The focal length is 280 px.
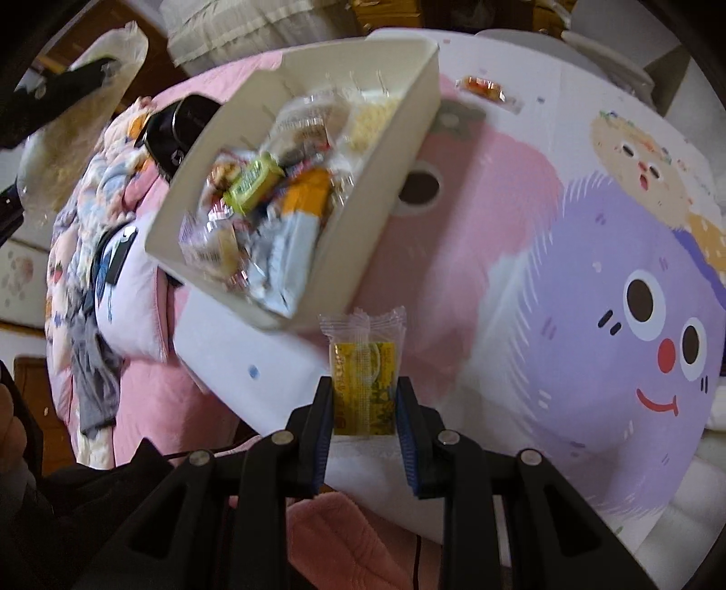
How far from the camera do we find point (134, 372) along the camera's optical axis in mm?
527

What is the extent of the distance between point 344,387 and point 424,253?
0.150 m

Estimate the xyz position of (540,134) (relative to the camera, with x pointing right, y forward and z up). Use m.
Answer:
(0.189, 0.207, 0.192)

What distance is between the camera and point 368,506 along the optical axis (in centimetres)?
20.9

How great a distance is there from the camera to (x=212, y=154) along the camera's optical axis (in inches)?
10.38

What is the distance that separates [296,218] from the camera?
0.691 feet

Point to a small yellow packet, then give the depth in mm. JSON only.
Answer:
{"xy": [363, 390], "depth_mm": 116}

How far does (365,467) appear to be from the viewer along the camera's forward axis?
0.215m

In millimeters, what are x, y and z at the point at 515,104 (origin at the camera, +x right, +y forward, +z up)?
(176, 219, 243)

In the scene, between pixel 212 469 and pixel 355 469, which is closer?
pixel 212 469

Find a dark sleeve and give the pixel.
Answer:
(68,521)

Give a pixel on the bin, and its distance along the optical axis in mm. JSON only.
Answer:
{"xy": [376, 191], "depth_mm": 189}

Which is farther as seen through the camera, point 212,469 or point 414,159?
point 414,159

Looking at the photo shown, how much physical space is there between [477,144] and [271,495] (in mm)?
307

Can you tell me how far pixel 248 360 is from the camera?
10.47 inches

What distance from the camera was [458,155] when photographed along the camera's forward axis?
23.1 centimetres

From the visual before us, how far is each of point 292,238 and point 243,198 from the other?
9.0 cm

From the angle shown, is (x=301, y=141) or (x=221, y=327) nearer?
(x=301, y=141)

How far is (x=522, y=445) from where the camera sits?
0.587ft

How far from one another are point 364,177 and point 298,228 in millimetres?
73
